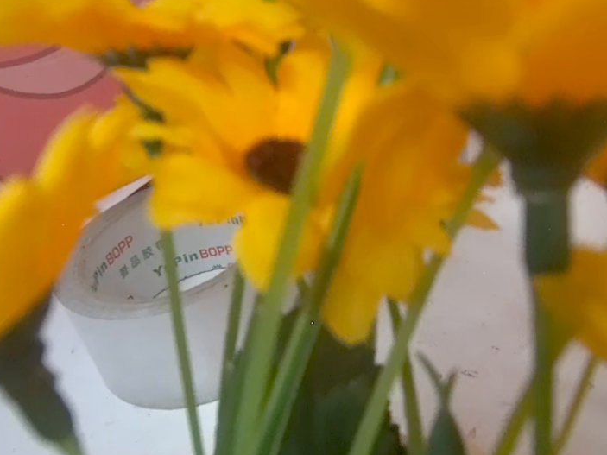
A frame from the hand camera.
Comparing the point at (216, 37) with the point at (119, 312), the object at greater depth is the point at (119, 312).
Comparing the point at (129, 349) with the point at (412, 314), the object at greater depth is the point at (129, 349).
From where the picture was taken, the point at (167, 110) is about 7.7 centimeters away.
